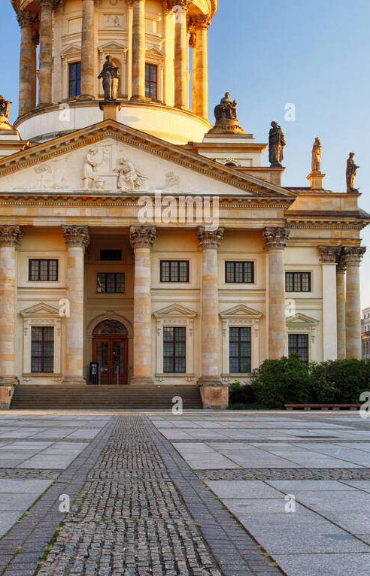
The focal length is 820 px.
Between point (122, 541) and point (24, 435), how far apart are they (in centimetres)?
1536

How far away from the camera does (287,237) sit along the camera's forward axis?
5499 cm

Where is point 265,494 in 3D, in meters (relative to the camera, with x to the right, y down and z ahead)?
(1.15, 2.94, 11.90)

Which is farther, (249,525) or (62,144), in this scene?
(62,144)

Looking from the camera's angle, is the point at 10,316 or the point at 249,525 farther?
the point at 10,316

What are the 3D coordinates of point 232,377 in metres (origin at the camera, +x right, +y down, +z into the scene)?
(3.13, 5.82, 54.18)

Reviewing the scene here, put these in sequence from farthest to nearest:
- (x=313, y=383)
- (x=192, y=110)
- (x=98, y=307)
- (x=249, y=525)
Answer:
(x=192, y=110) → (x=98, y=307) → (x=313, y=383) → (x=249, y=525)

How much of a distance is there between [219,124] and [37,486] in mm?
55063

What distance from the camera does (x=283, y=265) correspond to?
2186 inches

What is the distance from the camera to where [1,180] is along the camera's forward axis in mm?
52052

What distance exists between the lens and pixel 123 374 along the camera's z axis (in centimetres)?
5779

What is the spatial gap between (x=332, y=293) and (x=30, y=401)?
21.9m

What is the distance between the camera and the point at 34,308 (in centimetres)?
5284

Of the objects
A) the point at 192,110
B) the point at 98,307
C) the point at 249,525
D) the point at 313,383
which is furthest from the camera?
the point at 192,110

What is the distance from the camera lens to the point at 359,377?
160ft

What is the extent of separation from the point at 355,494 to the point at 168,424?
19293 millimetres

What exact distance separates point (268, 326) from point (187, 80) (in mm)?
25454

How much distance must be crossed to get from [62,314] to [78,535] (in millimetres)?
44063

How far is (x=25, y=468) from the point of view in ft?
48.5

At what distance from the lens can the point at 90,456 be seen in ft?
57.7

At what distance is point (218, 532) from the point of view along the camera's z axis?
9.31 meters

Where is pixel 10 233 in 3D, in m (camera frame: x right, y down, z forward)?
(-11.06, -3.46, 51.64)
